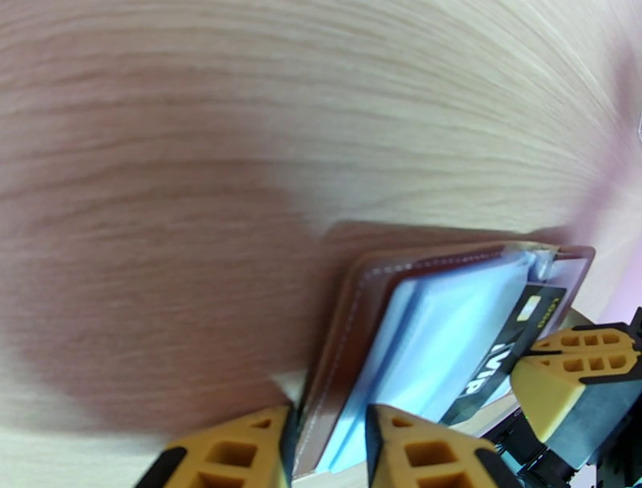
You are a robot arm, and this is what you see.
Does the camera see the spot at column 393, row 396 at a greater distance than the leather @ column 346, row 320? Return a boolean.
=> True
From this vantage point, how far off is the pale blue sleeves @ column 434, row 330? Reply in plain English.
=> The pale blue sleeves @ column 434, row 330 sit about 83 millimetres away.
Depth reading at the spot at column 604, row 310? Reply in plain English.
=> It's 426 millimetres away.
